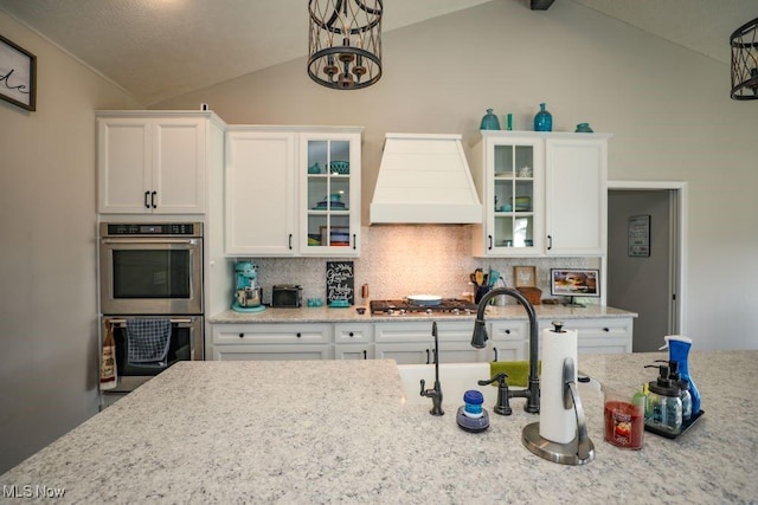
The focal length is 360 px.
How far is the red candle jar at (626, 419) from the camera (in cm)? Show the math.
Edges: (623, 391), (623, 448)
True size ≈ 14.9 cm
Size in the image = 448 − 391 = 57 px
Distance = focal length × true size ÷ size in the image = 360 × 14.9 ÷ 57 = 94.1 cm
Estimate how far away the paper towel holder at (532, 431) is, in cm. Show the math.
Edges: (564, 360), (588, 462)
True size ≈ 26.0 cm
Size in the image = √((588 − 564)² + (462 − 360)²) = 105 px
Distance = focal length × true size ÷ size in the image = 360 × 26.0 ÷ 105 = 89.1 cm
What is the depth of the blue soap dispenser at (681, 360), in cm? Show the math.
Edges: (679, 335), (692, 414)
True size ≈ 23.9 cm
Size in the image = √((692 − 679)² + (414 − 335)²) = 80 px
Distance = focal length × true size ÷ size in the image = 360 × 23.9 ÷ 80 = 107.5 cm
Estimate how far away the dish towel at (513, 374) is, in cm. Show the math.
Edges: (489, 374), (529, 374)
True size ≈ 16.8 cm
Size in the image = 529 − 489 = 40 px
Distance = focal length × true size ÷ size in the image = 360 × 16.8 ÷ 40 = 151.2 cm
